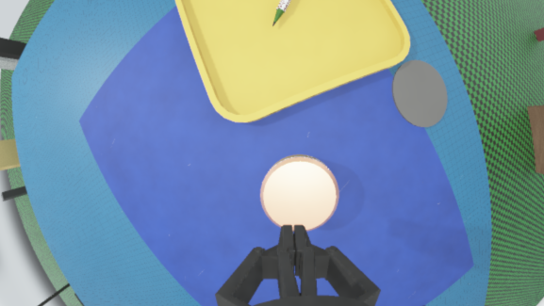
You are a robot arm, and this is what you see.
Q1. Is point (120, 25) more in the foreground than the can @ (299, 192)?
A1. no

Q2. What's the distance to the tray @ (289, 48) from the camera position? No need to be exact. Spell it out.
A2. two hundred thirty-eight millimetres

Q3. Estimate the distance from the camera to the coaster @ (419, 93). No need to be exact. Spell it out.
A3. two hundred twenty-three millimetres

